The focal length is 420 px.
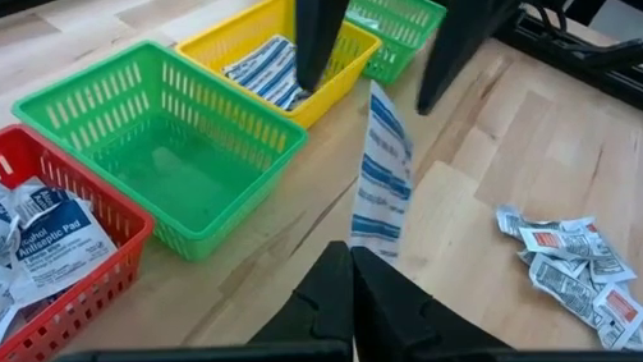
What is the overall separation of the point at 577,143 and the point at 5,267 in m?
0.498

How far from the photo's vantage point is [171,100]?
0.331 metres

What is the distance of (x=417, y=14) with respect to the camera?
0.468 meters

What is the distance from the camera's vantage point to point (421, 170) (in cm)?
36.7

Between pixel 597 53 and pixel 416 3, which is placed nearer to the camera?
pixel 416 3

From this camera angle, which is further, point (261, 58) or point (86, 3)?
point (86, 3)

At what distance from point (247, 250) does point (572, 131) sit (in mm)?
383

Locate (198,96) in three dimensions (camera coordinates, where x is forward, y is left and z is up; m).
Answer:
(0.314, 0.093, 0.064)

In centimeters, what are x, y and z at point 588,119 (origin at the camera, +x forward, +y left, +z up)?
(47.9, -30.8, 7.1)

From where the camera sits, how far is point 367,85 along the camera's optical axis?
43.2 centimetres

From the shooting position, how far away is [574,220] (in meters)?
0.355

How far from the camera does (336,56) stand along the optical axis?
41.0cm

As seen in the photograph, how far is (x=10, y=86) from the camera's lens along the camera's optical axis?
333mm

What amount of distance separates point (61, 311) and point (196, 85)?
0.181 metres

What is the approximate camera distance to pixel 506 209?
34.9 cm

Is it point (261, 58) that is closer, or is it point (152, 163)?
point (152, 163)

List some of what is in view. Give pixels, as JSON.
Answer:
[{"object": "blue-striped packet", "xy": [386, 174]}]
